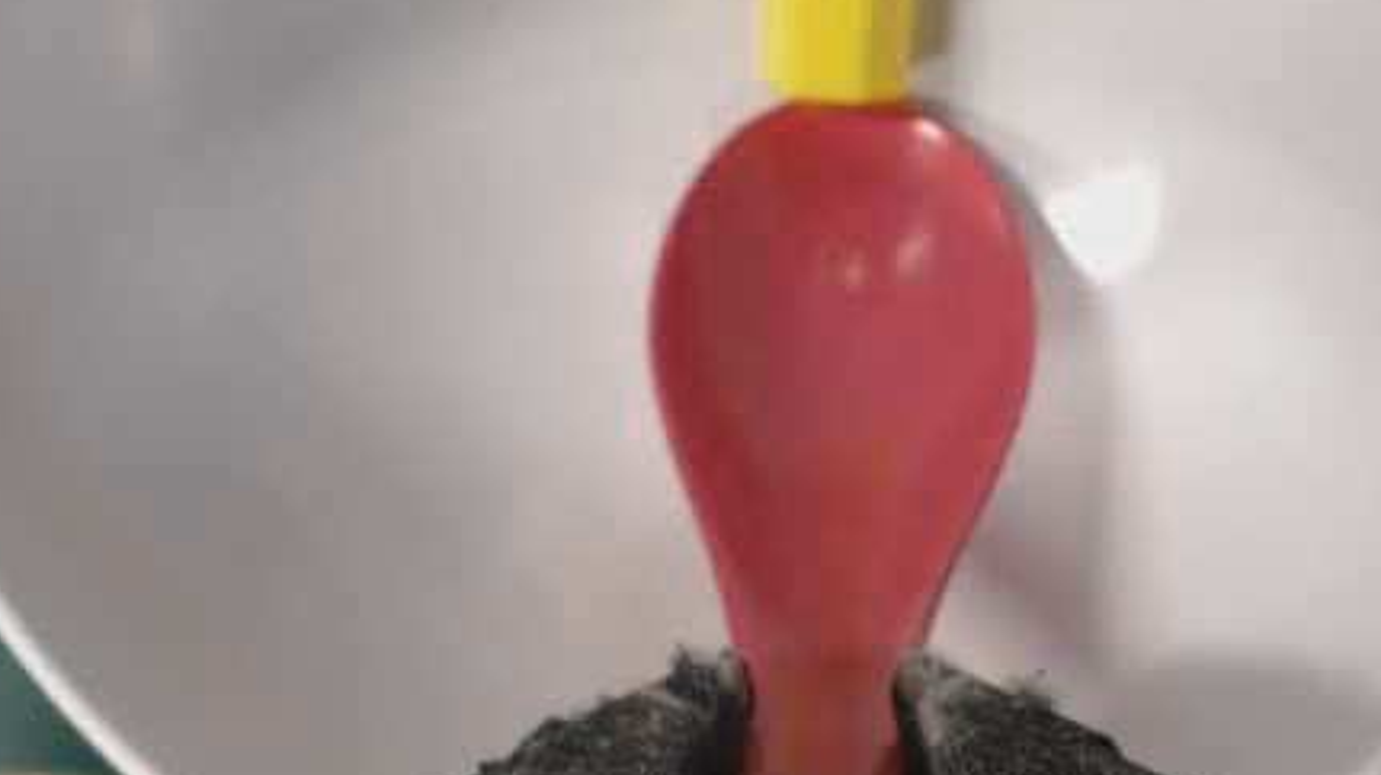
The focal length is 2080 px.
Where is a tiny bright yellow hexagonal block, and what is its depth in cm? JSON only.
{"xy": [837, 17], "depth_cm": 21.1}
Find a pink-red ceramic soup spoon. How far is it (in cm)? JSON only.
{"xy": [844, 437], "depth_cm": 18.5}
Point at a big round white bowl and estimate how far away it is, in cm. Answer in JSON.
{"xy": [235, 244], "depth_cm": 20.8}
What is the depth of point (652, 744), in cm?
12.5
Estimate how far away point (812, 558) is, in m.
0.17
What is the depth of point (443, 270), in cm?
22.1
